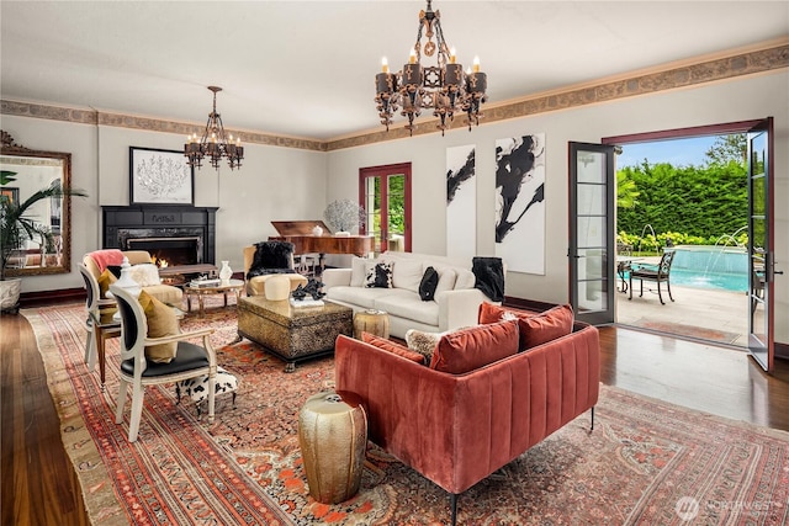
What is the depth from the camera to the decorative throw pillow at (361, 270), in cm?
573.0
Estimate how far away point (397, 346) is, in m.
2.336
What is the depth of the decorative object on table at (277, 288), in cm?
455.9
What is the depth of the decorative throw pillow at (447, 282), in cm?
472.3
